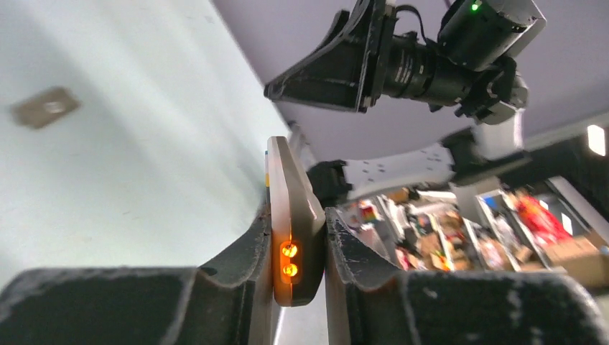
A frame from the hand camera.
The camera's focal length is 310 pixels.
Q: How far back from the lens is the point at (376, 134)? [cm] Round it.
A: ~86 cm.
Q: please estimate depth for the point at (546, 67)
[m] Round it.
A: ~0.71 m.
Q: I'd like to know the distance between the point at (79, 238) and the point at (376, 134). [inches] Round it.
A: ~29 in.
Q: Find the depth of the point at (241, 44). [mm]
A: ~767 mm.
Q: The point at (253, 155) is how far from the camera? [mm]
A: ~607 mm.
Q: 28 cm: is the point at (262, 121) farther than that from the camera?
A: Yes.
